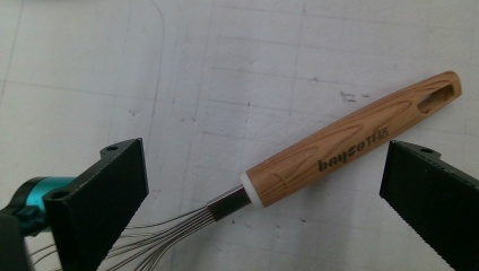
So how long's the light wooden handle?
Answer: That's around 12.0 centimeters.
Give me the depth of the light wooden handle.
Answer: Looks like 11.5 centimeters.
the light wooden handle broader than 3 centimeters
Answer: no
